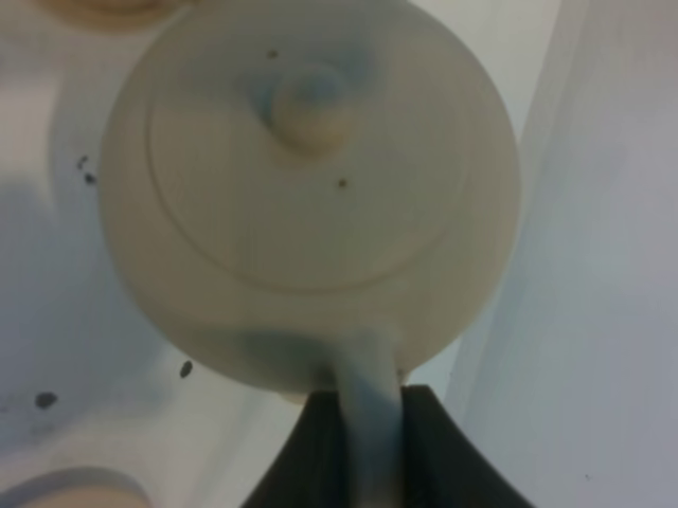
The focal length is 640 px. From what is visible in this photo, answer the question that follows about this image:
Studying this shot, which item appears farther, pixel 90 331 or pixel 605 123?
pixel 605 123

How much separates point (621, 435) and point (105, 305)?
38.5cm

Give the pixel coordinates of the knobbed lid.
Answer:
(308,107)

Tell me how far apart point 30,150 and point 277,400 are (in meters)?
0.177

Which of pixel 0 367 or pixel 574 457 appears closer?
pixel 0 367

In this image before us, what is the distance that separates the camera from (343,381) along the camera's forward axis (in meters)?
0.103

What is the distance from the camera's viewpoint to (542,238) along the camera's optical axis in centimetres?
46.5

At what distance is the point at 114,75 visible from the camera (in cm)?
19.4

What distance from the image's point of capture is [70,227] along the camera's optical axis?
0.650 ft

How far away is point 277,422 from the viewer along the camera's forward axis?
1.049 ft

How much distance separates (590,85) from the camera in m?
0.442

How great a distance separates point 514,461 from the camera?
1.568 feet

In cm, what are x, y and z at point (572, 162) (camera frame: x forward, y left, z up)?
(45.2, -16.1, 6.5)

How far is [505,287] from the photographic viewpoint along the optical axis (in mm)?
476

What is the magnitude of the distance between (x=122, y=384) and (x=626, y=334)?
351 millimetres

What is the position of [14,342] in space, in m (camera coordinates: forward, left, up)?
(0.195, 0.098, -0.026)

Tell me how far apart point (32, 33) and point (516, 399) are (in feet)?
1.324

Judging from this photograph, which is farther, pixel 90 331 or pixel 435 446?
pixel 90 331
